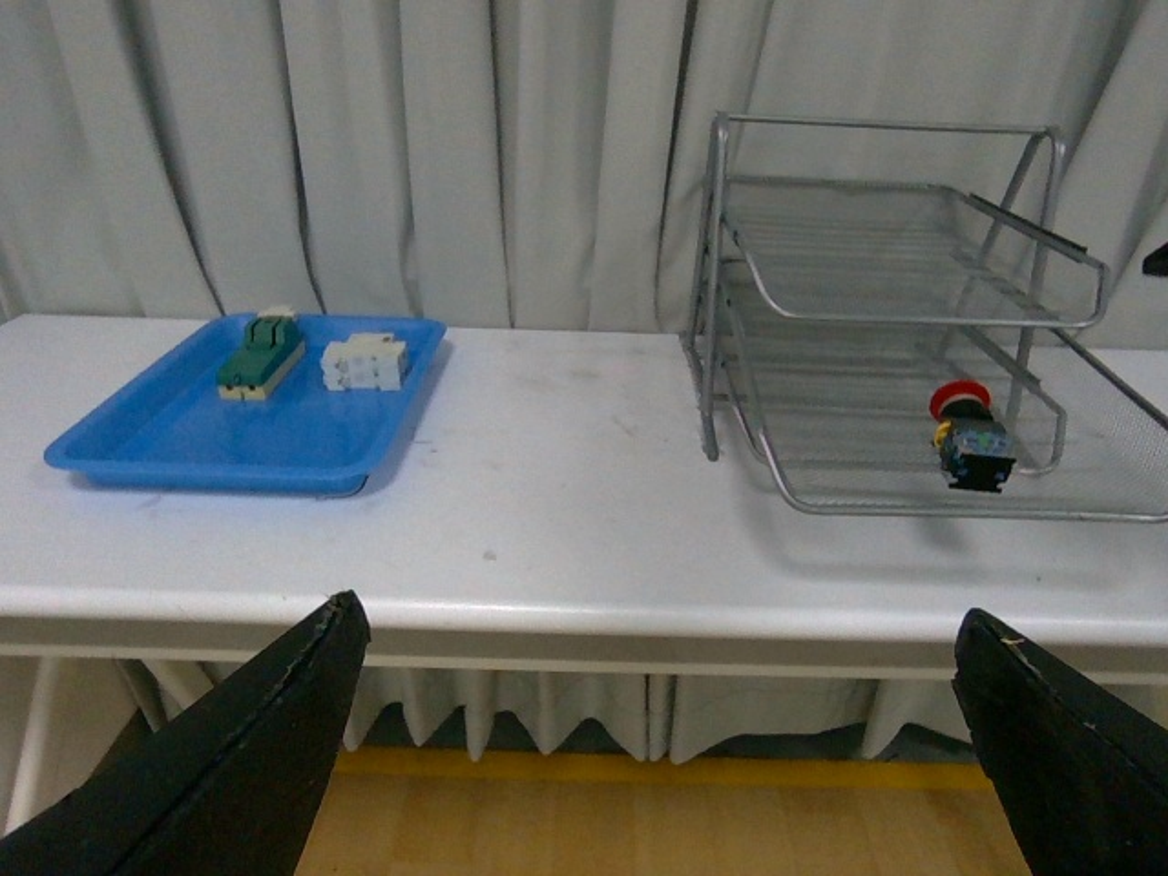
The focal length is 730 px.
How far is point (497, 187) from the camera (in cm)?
75.5
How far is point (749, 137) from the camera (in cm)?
68.2
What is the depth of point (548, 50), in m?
0.677
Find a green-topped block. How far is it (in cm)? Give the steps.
Position in the image: (263, 353)
Edge pixels: (239, 345), (285, 375)
Size in pixels = √((285 - 239)² + (375 - 345)²) = 55 px
True size ≈ 5.7 cm
Distance from the camera = focal length · true size / size in pixels = 730 · 5.7 / 55 = 75.7 cm
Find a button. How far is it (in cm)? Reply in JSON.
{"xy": [966, 440], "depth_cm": 43.9}
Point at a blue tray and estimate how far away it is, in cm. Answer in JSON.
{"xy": [201, 440], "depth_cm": 62.6}
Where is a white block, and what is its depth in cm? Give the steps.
Position in the image: (360, 362)
Edge pixels: (322, 361), (404, 361)
Size in pixels = 404 - 322 = 82 px
True size ≈ 7.9 cm
Distance from the camera = focal length · true size / size in pixels = 730 · 7.9 / 82 = 70.3 cm
